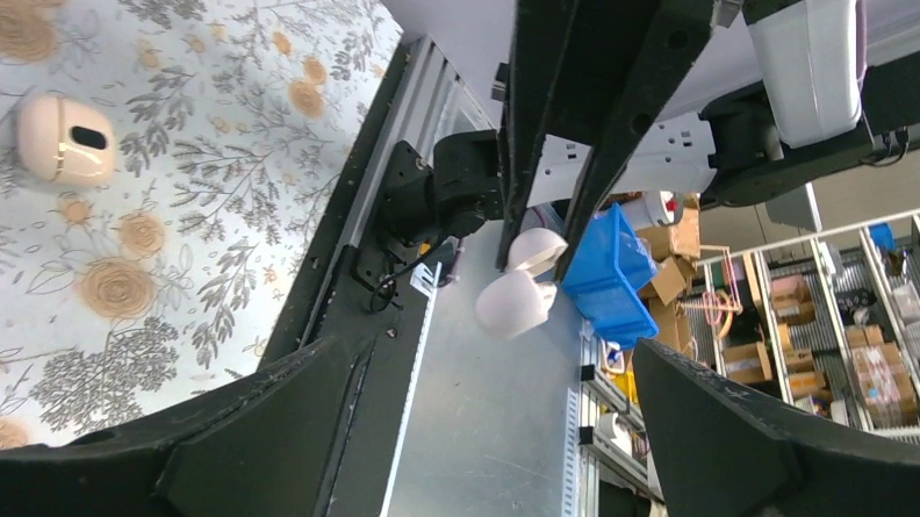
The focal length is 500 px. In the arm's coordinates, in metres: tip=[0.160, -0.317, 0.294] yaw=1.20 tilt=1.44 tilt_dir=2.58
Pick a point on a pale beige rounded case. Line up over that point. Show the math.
Pale beige rounded case: pixel (66, 142)
Where the gripper would land: (105, 438)
Error right in the picture ≈ -0.079 m
Error up in the picture ≈ 0.158 m
Picture right, in the arm's axes = (cos(yaw), sin(yaw)) = (cos(1.20), sin(1.20)) = (0.362, 0.932)
Picture up, in the arm's axes = (-sin(yaw), cos(yaw)) = (-0.932, 0.362)
Move = error right × picture right + error up × picture up = -0.079 × (0.362, 0.932) + 0.158 × (-0.932, 0.362) = (-0.176, -0.016) m
Goal = tip + move = (0.160, -0.317) + (-0.176, -0.016) = (-0.016, -0.333) m
Length of the move = √((-0.176)² + (-0.016)²) = 0.177 m
Lined up before moving (within 0.02 m)? 0.177 ≥ 0.02, so no
